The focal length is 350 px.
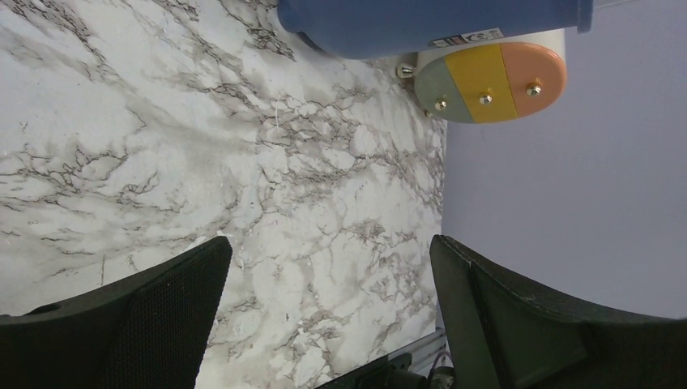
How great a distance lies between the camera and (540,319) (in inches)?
2.69

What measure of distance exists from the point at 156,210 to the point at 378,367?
44.6cm

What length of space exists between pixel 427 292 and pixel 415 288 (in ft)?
0.25

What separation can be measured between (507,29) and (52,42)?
339 millimetres

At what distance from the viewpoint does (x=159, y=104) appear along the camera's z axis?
0.867ft

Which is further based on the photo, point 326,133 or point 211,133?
point 326,133

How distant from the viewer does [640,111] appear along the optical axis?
0.69 m

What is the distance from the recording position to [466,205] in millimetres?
852

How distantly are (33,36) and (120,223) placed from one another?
4.75 inches

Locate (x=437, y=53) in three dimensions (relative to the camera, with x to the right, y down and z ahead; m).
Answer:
(0.141, -0.227, 0.548)

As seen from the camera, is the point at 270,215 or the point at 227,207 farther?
the point at 270,215

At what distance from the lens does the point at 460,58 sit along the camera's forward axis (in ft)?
1.73

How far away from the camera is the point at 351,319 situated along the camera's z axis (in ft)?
1.64

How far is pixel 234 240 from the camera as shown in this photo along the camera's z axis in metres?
0.33

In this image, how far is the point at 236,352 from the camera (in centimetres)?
32.8

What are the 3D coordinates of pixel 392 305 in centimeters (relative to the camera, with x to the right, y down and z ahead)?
(8.0, 18.5, 61.3)

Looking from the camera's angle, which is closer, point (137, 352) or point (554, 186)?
point (137, 352)
